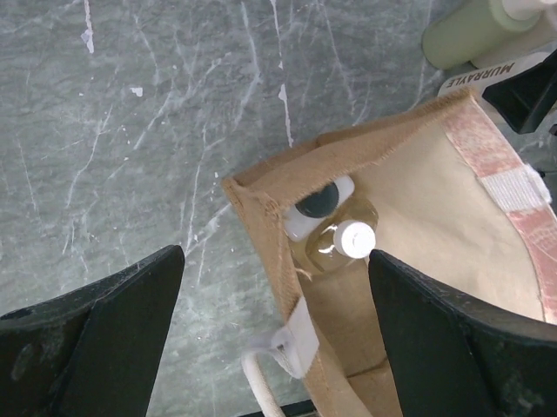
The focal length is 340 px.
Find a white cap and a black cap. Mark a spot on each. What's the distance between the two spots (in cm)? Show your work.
White cap: pixel (354, 236), depth ≈ 27.3 cm
Black cap: pixel (319, 204), depth ≈ 27.2 cm
Gap across the image ≈ 3.8 cm
Depth gap = 27.3 − 27.2 = 0.1 cm
Straight-line distance = √(gap across the image² + depth gap²) = √(3.8² + 0.1²) = 3.8 cm
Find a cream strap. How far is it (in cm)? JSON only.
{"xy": [292, 345], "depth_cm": 19.9}
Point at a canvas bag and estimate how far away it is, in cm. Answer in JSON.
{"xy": [466, 216], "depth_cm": 28.8}
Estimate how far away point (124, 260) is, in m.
0.415
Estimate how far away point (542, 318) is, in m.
0.286
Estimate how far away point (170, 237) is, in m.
0.424
